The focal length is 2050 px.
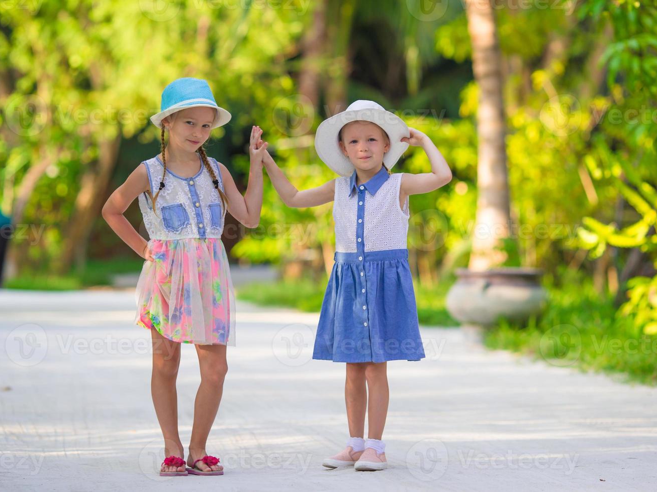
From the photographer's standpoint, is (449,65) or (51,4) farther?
(449,65)

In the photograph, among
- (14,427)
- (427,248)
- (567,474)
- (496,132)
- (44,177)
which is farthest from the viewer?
(44,177)

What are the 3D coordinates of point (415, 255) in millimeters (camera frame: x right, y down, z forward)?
(1313, 148, 31016)

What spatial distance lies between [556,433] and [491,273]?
7736 millimetres

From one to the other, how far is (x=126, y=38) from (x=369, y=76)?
2013cm

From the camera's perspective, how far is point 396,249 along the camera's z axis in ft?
27.1

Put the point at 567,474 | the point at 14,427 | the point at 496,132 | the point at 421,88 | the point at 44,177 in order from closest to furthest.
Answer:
1. the point at 567,474
2. the point at 14,427
3. the point at 496,132
4. the point at 44,177
5. the point at 421,88

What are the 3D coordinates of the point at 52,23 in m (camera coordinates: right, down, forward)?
(-4.52, -3.64, 33.66)

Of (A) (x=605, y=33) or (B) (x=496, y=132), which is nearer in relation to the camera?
(B) (x=496, y=132)

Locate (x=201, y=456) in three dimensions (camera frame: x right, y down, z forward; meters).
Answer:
(-0.49, 0.81, 7.85)

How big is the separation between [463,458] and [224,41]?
23.2m

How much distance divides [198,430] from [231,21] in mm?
23389

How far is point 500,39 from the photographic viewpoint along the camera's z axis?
23.7 m

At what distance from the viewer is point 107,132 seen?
32781 millimetres

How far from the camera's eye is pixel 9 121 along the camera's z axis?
116 ft

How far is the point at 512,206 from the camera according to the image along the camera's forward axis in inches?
1013

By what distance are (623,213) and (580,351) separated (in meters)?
4.97

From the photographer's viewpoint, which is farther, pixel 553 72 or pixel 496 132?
pixel 553 72

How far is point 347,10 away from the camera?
3144 cm

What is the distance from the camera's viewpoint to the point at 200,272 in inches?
313

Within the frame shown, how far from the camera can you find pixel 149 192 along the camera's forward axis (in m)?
8.09

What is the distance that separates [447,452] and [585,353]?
6.60m

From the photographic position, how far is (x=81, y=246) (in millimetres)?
39093
